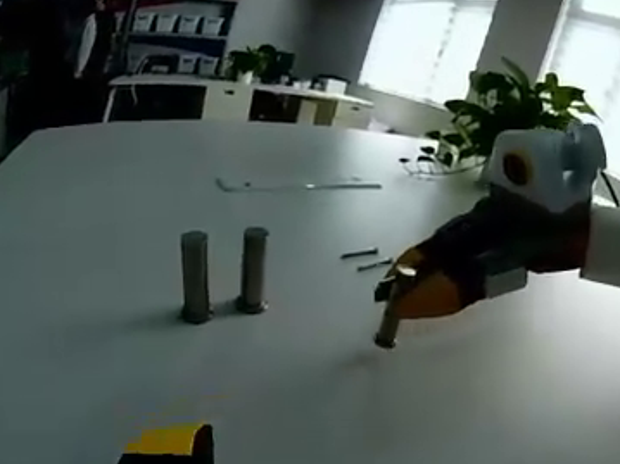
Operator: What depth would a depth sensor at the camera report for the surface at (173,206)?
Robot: 0.45 m.
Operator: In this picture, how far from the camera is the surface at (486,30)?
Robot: 2.72 m.
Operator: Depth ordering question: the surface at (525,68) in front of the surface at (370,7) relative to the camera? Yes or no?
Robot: Yes.
